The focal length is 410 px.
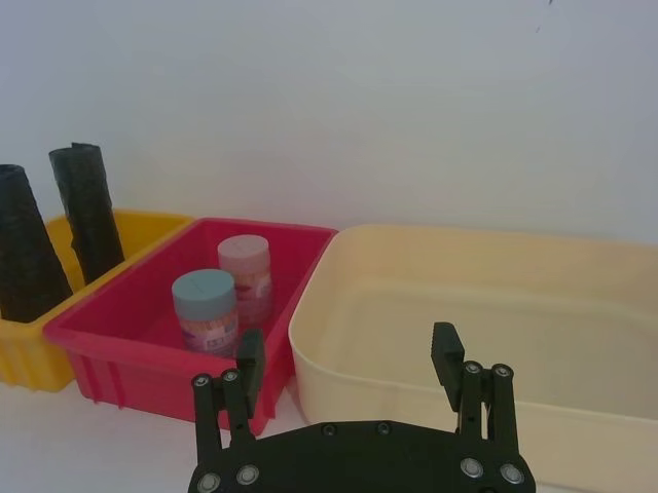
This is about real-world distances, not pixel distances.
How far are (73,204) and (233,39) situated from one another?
255mm

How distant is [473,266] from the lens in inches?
17.88

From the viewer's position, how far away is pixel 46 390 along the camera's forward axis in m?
0.33

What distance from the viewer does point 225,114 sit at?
1.665ft

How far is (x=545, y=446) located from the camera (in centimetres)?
23.7

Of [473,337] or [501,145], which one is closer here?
[473,337]

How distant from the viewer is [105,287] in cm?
34.5

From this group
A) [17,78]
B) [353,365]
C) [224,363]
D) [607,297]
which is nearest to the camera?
[224,363]

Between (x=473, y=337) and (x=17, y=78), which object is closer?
(x=473, y=337)

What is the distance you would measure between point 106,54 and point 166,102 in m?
0.09

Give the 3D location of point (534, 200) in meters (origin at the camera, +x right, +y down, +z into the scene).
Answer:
(0.234, -0.053, 0.464)

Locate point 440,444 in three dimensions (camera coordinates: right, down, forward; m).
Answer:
(0.029, 0.053, 0.107)

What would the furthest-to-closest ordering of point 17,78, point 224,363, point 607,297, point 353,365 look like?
point 17,78
point 607,297
point 353,365
point 224,363

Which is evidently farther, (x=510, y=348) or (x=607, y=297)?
(x=607, y=297)

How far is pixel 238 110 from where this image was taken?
50.2cm

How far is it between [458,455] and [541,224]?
434mm

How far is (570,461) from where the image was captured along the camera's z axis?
0.24 m

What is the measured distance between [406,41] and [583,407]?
379 millimetres

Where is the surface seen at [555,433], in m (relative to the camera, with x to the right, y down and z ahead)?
(0.129, 0.108, 0.229)

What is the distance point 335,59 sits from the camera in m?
0.45

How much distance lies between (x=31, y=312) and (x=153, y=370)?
159mm

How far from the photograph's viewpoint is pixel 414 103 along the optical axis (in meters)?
0.45

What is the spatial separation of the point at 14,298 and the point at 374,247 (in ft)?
1.13
